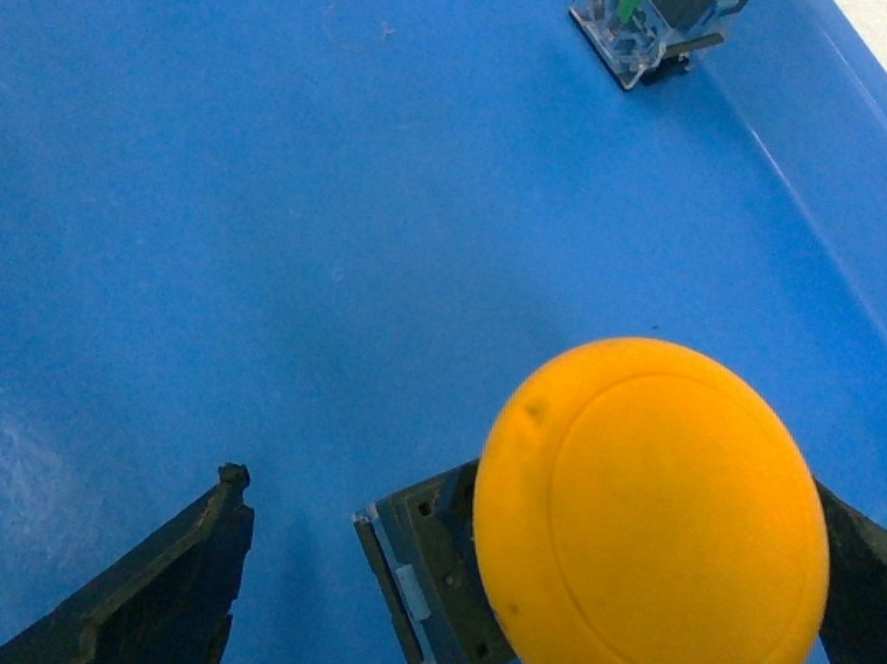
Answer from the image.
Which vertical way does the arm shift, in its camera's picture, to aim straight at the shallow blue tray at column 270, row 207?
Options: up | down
up
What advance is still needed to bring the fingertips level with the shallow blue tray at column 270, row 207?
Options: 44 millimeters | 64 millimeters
64 millimeters
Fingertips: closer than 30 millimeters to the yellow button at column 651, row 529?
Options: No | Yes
No
